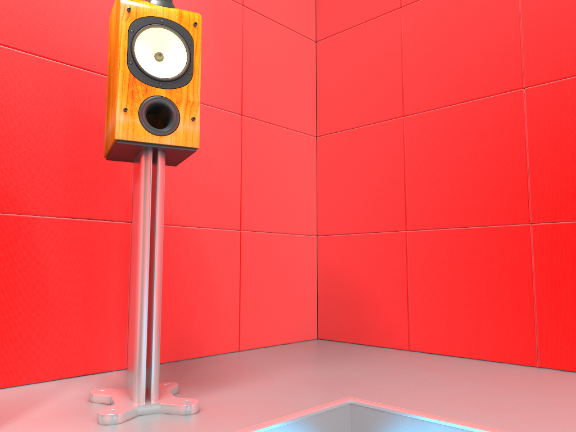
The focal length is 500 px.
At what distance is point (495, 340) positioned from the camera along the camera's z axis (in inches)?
72.2

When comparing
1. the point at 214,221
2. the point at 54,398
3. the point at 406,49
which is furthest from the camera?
the point at 406,49

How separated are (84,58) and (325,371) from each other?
1.32 m

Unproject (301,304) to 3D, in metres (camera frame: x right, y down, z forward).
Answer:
(0.06, 0.41, 2.35)

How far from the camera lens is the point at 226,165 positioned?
2.08 metres

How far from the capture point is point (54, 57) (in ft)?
5.23

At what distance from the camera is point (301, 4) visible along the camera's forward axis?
2.51 metres

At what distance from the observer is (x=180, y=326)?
73.2 inches

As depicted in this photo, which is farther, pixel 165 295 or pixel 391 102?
pixel 391 102

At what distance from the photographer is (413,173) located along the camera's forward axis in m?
2.12

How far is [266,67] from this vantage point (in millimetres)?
2293

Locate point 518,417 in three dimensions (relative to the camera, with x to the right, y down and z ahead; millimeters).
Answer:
(534, 465, 1154)

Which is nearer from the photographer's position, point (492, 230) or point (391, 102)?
point (492, 230)

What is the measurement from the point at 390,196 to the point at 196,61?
1.18 meters

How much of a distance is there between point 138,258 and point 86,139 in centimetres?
63

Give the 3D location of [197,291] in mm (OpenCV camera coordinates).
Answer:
(-351, 292, 1926)

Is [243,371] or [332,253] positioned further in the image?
[332,253]

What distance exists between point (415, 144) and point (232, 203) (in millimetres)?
819

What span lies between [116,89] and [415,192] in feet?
4.37

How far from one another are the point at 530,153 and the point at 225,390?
133cm

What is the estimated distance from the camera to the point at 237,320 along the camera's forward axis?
2058 millimetres

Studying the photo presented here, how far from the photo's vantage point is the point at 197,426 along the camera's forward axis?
1.08 meters

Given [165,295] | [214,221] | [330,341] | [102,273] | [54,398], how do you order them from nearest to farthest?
[54,398], [102,273], [165,295], [214,221], [330,341]
